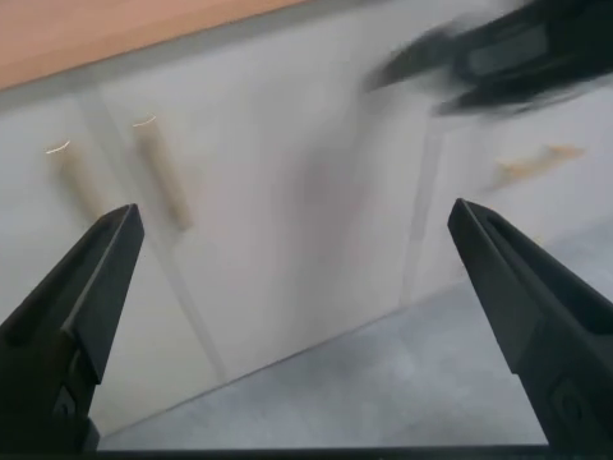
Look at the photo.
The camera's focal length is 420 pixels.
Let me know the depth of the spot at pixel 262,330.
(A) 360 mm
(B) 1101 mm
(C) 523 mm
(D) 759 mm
(D)
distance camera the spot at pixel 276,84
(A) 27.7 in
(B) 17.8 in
(B)
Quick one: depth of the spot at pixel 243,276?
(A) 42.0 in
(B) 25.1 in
(B)
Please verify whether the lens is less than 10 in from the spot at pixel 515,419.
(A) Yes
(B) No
(B)
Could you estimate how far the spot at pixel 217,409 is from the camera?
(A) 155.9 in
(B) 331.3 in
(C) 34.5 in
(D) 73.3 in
(C)
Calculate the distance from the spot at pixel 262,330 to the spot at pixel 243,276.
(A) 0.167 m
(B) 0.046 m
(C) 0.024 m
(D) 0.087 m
(A)
